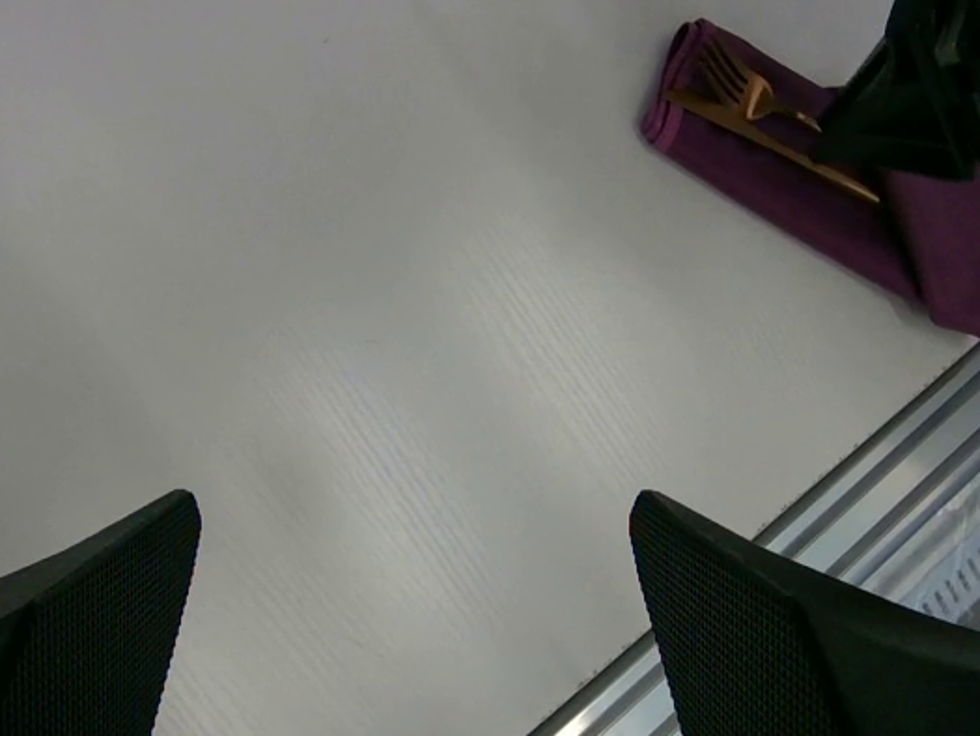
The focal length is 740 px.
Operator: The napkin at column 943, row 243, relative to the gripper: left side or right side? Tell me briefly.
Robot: right
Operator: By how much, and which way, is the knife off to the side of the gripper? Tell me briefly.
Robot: Something like 16.4 cm right.
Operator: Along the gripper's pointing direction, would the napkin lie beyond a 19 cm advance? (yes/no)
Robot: Yes
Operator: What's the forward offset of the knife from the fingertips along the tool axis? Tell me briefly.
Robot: About 30.5 cm.
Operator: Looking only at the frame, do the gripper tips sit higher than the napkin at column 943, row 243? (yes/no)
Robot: No.
